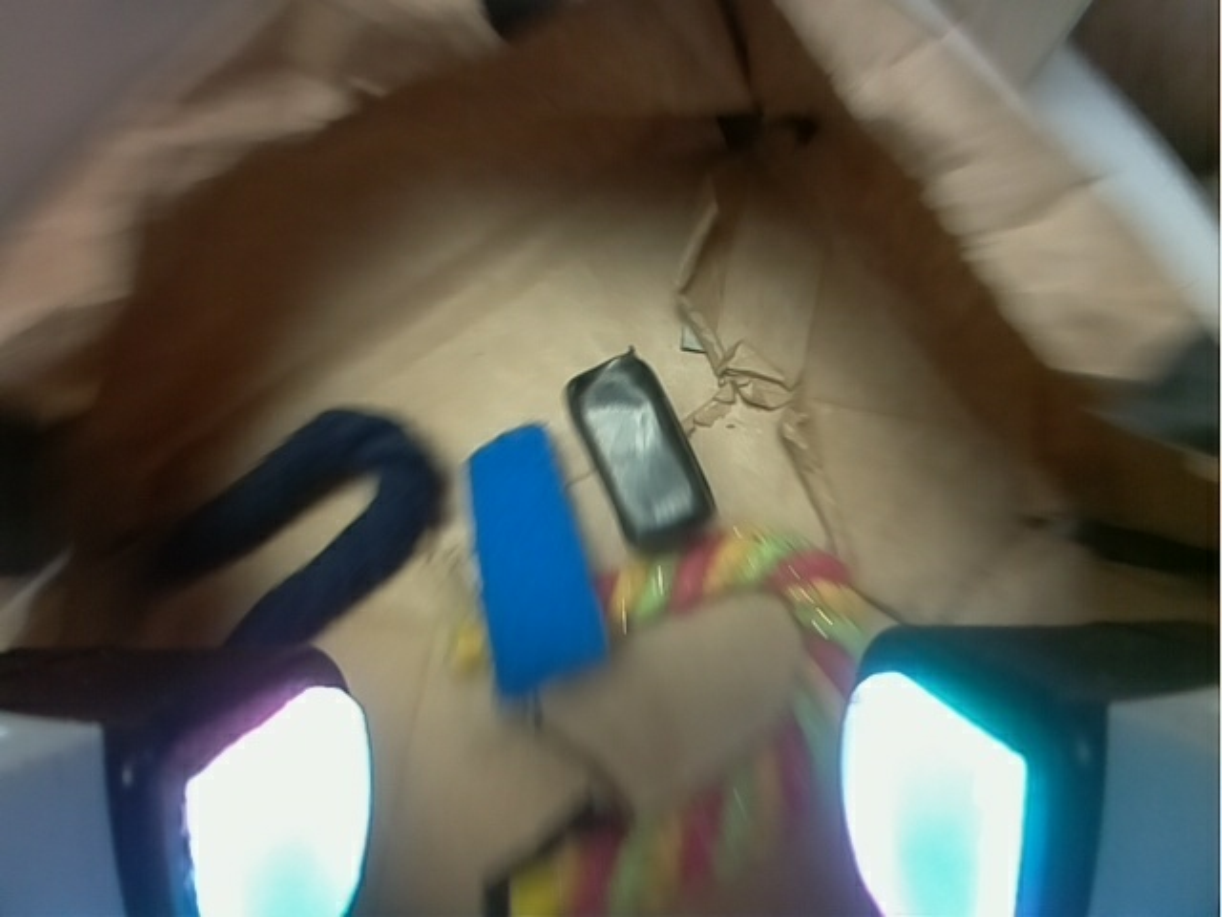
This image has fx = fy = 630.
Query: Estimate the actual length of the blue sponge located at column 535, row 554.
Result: 0.067 metres
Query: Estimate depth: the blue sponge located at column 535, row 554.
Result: 0.161 metres
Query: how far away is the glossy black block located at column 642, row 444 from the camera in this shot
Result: 0.156 metres
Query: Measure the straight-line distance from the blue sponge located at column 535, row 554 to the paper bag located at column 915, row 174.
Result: 0.114 metres
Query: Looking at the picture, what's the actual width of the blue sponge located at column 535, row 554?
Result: 0.028 metres
